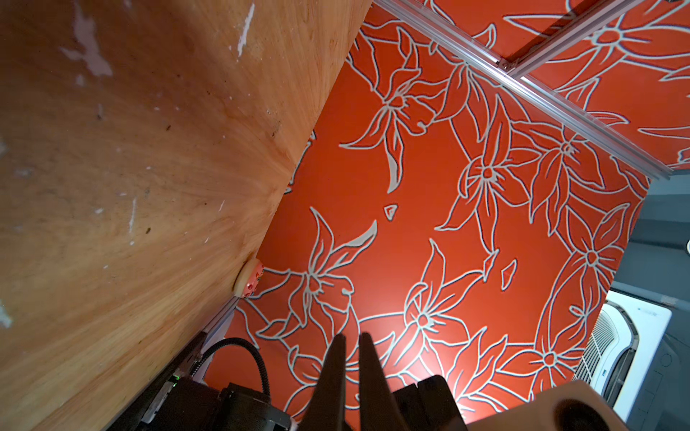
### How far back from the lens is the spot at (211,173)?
About 18.2cm.

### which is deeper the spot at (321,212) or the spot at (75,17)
Farther: the spot at (321,212)

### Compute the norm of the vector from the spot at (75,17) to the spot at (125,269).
That's roughly 11.7cm.

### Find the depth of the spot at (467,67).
63.8cm from the camera.

